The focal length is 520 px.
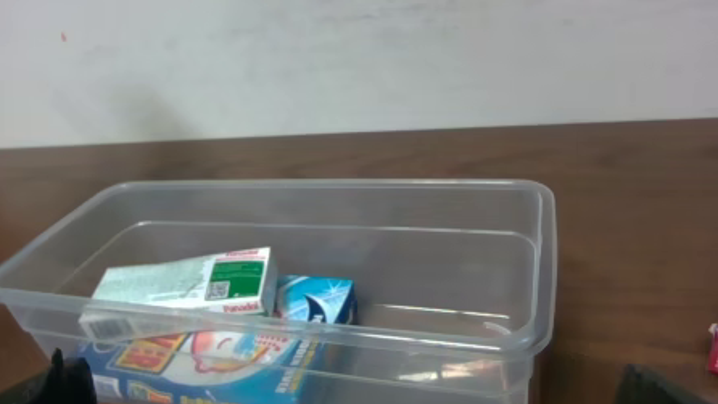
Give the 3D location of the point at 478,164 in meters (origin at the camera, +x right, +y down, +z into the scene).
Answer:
(0.121, -0.037, 0.530)

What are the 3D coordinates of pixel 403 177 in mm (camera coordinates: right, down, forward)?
(45, -24, 538)

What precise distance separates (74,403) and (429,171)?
47.1 cm

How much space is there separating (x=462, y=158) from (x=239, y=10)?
324 mm

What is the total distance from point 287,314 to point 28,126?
0.748 m

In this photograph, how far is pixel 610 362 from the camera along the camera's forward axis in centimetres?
29.5

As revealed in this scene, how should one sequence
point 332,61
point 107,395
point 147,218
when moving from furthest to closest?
1. point 332,61
2. point 147,218
3. point 107,395

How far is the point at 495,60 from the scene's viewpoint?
0.569 metres

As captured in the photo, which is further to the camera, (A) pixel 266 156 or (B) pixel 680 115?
(A) pixel 266 156

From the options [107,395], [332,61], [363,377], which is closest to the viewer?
[363,377]

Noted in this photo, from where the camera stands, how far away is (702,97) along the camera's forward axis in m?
0.527

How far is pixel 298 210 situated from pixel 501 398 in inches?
7.46

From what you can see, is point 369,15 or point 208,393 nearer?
point 208,393

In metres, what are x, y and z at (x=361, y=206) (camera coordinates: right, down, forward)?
(0.001, 0.003, 0.340)

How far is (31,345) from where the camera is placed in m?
0.400

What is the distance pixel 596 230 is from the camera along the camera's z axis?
15.90 inches

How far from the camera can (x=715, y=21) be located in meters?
0.491

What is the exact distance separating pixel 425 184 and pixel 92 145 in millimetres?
688

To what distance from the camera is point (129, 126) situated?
784mm

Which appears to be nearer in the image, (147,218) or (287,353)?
(287,353)

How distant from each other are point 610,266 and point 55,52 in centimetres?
77.6

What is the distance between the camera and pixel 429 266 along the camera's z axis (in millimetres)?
346

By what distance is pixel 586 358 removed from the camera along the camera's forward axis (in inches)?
11.87
